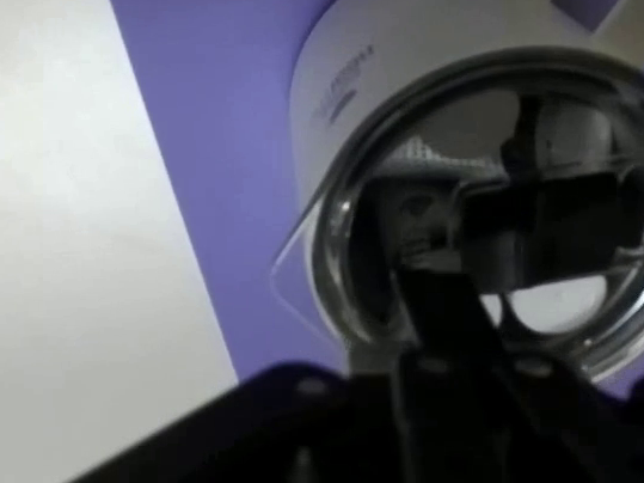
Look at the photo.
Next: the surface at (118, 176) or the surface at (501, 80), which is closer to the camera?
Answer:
The surface at (501, 80).
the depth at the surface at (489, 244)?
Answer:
19.9 cm.
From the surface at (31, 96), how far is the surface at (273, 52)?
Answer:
7.7 cm.
